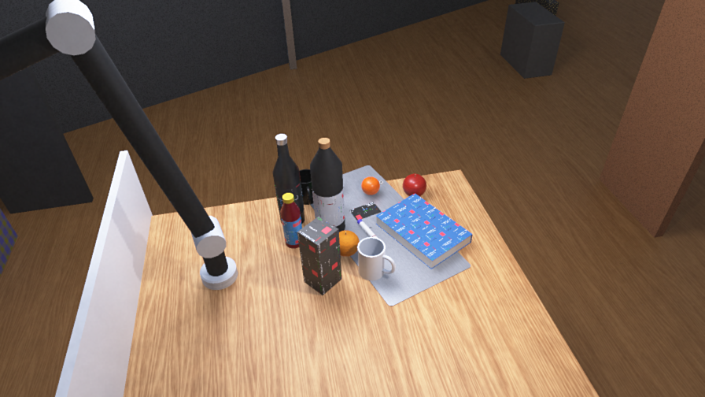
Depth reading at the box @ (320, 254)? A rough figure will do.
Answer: 1.2 m
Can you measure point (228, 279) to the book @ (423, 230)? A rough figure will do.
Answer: 0.6 m
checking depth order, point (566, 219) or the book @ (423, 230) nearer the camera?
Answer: the book @ (423, 230)
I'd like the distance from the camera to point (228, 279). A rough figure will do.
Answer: 1.3 m
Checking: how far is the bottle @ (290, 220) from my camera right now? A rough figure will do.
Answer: 1.4 m
